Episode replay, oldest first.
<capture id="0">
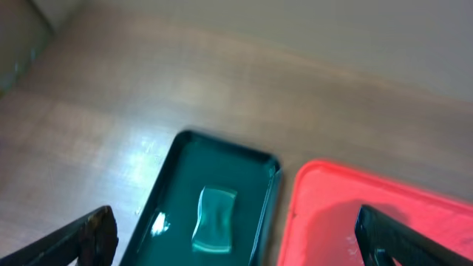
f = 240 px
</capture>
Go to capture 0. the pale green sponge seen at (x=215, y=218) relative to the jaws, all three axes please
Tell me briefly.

It's 3.4 centimetres left, 22.0 centimetres down and 21.4 centimetres forward.

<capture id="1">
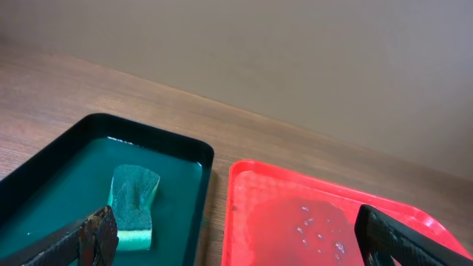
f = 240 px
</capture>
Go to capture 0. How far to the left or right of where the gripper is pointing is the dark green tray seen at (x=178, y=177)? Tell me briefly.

Best guess: 10.0 centimetres left.

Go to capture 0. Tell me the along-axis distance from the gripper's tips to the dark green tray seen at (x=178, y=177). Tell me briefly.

Approximately 26.6 centimetres.

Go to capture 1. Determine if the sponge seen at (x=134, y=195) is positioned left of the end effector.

yes

